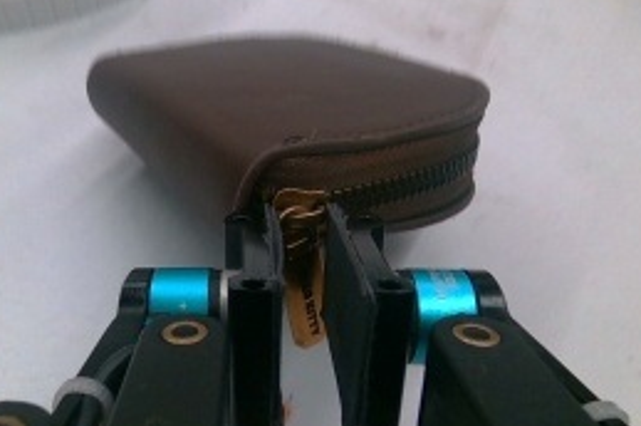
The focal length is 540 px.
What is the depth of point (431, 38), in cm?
24.7
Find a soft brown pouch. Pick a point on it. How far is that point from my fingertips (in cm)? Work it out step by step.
Where the fingertips would meet: pixel (298, 281), depth ≈ 11.4 cm
Soft brown pouch: pixel (290, 102), depth ≈ 14.7 cm
Ahead = object depth - fingertip depth = 14.7 - 11.4 = 3.3 cm
Right of the fingertips ≈ 0.1 cm
Down from the fingertips ≈ -4.6 cm
Distance = √(ahead² + right² + down²) = √(3.3² + 0.1² + (-4.6)²) = 5.7 cm
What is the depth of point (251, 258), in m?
0.091
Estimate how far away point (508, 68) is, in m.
0.234
